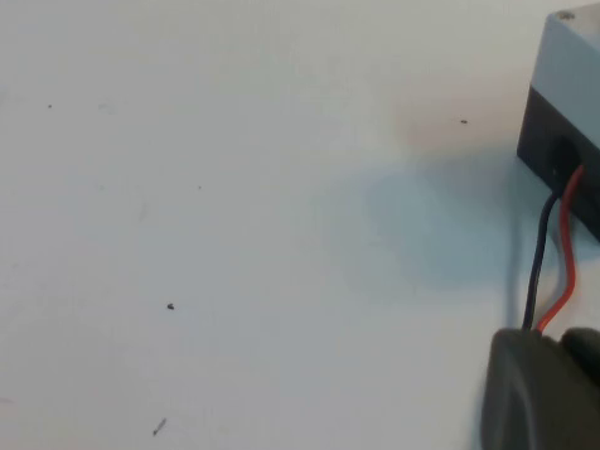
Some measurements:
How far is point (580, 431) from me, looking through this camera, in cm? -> 8.6
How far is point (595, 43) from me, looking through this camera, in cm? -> 29.1
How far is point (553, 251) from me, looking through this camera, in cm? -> 31.0
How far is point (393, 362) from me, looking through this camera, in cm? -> 27.1
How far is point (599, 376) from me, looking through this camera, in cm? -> 9.9
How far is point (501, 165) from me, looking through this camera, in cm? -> 34.9
